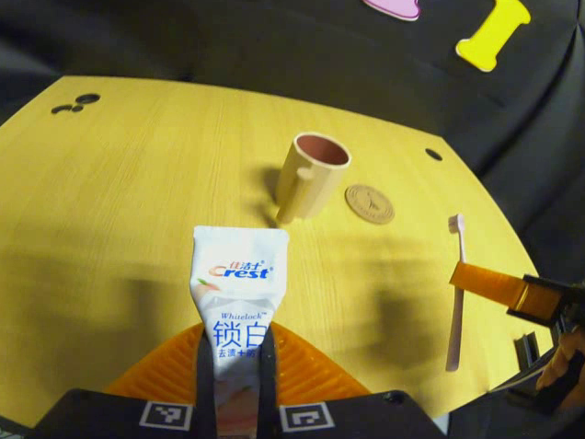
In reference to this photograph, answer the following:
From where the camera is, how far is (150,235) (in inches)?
11.73

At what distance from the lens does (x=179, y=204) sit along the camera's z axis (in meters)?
0.341

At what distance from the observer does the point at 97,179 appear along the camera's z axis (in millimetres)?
320

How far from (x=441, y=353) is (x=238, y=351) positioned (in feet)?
1.051

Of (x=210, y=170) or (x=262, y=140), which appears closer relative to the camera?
(x=210, y=170)

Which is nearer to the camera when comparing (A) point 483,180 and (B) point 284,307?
(B) point 284,307

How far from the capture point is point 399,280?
378 millimetres

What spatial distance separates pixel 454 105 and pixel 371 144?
356mm

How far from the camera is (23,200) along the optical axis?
0.252 meters

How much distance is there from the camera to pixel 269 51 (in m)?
0.518

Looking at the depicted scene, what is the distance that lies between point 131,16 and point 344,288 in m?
0.639

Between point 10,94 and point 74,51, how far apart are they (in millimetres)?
205

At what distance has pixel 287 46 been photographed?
20.17 inches

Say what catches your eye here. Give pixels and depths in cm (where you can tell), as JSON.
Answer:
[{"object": "wooden desktop", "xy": [95, 211], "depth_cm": 28.9}, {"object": "toothbrush", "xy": [456, 294]}, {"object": "white toothpaste tube", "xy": [235, 292], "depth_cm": 13.1}, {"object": "round cork coaster", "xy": [371, 204], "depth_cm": 47.2}, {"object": "beige cup", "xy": [310, 175], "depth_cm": 32.1}]

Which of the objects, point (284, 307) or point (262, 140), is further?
point (262, 140)

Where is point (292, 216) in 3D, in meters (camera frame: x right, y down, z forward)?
(0.001, -0.004, 0.375)

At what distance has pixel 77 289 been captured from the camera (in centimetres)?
22.3

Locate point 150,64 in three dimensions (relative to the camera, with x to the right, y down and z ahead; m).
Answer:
(-0.292, -0.378, 0.497)
